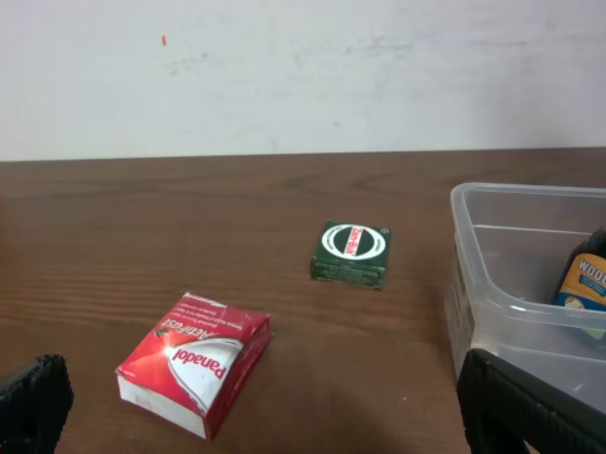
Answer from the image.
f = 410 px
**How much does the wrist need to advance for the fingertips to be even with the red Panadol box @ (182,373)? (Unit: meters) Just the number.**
0.116

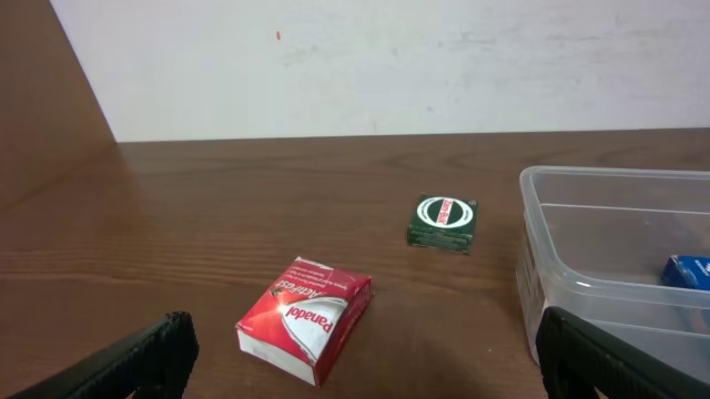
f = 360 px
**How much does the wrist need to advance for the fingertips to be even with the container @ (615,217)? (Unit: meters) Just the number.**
0.196

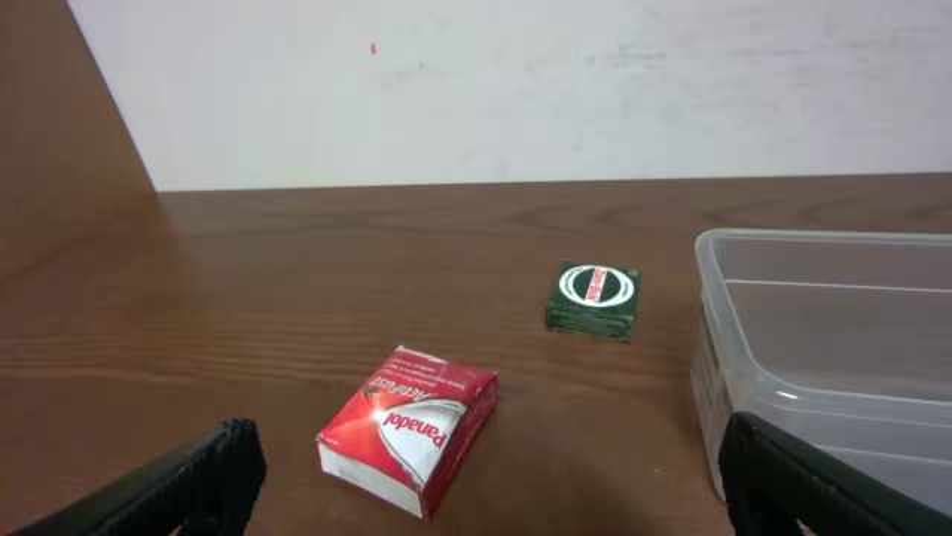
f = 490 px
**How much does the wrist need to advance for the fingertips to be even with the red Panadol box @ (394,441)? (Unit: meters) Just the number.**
0.116

